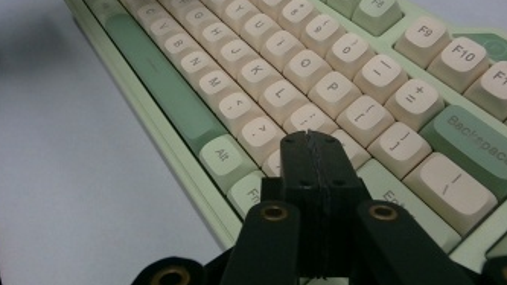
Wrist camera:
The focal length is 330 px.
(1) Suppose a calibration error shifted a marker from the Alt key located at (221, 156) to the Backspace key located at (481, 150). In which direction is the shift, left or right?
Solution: right
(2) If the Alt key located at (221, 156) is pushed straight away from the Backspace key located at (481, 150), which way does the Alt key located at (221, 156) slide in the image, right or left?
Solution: left
